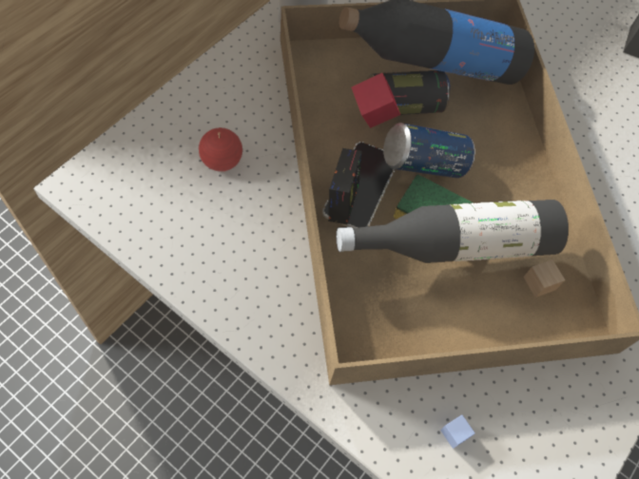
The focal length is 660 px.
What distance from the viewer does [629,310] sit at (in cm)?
85.9

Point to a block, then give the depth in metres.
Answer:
(544, 277), 0.906 metres

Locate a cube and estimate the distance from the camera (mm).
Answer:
(457, 431), 808 mm

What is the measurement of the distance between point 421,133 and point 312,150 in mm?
179

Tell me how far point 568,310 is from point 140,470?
1197 millimetres

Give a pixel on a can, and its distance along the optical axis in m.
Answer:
(429,150), 0.930 m

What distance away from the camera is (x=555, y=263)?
956 mm

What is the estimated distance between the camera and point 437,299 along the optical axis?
91.5 cm

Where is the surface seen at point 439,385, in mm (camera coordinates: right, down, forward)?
(157, 190, 861)

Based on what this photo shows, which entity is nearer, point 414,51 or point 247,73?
point 414,51

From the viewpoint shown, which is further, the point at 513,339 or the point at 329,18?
the point at 329,18

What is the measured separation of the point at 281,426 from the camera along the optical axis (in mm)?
1746

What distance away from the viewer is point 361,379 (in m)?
0.845

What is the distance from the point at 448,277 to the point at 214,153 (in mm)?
376

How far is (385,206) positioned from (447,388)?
0.279 meters

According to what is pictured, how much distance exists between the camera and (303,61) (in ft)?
3.612

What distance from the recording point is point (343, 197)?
88.7 cm

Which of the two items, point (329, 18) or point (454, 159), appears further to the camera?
point (329, 18)

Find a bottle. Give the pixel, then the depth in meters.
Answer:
[443,40], 0.955 meters

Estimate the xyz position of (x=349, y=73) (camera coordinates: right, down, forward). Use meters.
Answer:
(0.050, -0.276, 1.096)

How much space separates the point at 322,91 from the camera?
1.073m
